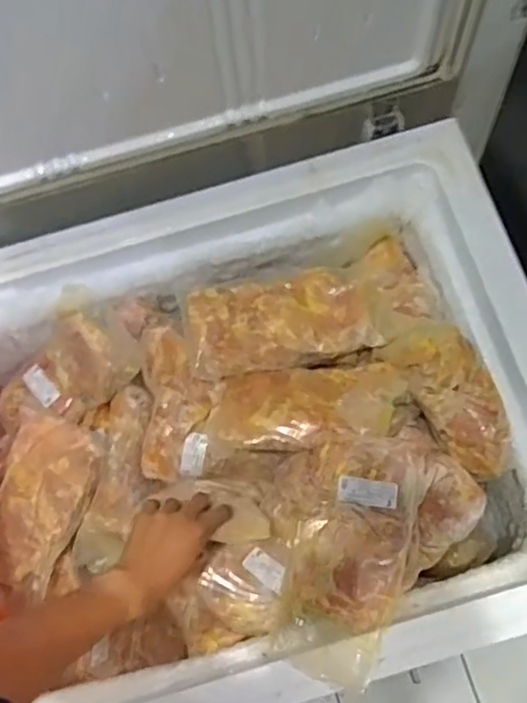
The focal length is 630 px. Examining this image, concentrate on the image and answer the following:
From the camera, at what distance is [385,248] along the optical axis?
37.66 inches

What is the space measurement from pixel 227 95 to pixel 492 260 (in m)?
0.380

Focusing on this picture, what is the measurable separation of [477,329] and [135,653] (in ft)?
2.140

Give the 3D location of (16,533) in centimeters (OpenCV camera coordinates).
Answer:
(-35.1, 25.8, 86.4)

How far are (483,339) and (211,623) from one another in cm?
50.6

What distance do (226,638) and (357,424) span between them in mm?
314

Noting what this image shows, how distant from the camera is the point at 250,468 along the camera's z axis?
34.85 inches

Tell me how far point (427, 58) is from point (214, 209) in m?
0.316

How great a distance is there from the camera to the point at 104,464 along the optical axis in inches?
34.30

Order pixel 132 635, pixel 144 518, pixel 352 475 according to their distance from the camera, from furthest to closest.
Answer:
1. pixel 132 635
2. pixel 352 475
3. pixel 144 518

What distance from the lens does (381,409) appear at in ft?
2.616

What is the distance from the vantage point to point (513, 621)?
25.78 inches

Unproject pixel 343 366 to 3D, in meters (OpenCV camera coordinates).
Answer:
(0.110, 0.025, 0.870)

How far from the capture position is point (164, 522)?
60.5 cm

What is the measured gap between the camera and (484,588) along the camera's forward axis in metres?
0.702

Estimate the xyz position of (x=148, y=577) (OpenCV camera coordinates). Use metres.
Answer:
(-0.112, 0.221, 0.584)

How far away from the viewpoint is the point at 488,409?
2.505 feet

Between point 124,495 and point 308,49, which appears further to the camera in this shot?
point 124,495

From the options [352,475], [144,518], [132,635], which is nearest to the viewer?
[144,518]

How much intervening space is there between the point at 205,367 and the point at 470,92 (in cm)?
58.4

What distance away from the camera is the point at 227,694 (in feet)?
2.138

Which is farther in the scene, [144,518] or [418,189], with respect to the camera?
[418,189]

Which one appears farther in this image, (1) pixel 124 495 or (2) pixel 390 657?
(1) pixel 124 495
